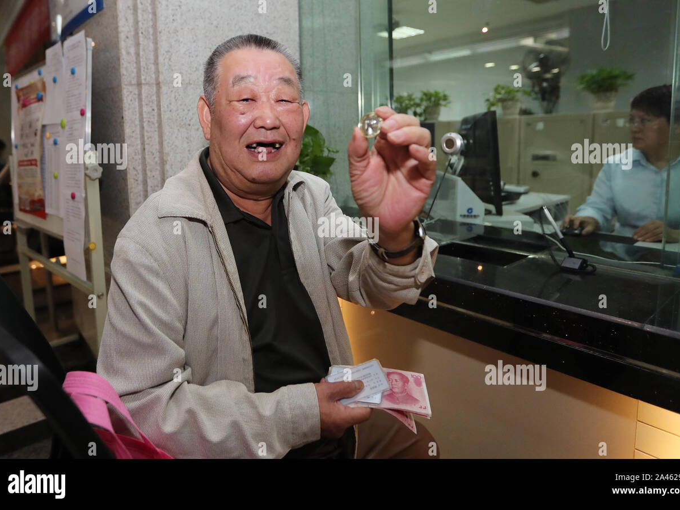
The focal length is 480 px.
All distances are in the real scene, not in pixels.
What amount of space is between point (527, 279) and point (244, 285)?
1.04 meters

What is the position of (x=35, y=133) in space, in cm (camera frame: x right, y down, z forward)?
(-168, -67, 268)

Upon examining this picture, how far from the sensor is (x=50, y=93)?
2.51 meters

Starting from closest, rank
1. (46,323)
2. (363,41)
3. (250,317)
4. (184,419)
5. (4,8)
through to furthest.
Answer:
(184,419), (250,317), (363,41), (46,323), (4,8)

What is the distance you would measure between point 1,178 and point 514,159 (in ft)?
12.4

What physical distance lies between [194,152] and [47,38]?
61.9 inches

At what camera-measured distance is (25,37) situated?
3462 mm

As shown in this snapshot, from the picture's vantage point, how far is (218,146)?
4.55ft

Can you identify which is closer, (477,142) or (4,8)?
(477,142)

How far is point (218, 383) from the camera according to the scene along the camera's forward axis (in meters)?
1.20

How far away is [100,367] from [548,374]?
1.35 meters

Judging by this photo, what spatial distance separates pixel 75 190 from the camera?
7.37 ft

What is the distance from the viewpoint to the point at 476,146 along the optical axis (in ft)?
7.72

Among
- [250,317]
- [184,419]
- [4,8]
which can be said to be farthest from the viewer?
[4,8]

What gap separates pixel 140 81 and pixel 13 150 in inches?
55.7

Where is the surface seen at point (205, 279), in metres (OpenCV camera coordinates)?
(-0.36, 0.07, 1.28)

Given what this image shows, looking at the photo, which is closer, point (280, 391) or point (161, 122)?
point (280, 391)

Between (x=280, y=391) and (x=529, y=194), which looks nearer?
(x=280, y=391)

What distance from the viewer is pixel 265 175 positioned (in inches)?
52.6

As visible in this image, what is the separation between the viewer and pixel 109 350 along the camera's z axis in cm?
114

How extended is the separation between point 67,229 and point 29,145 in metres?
0.78

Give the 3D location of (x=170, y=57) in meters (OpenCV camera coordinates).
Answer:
(-0.79, -0.93, 2.26)

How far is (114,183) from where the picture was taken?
2436 mm
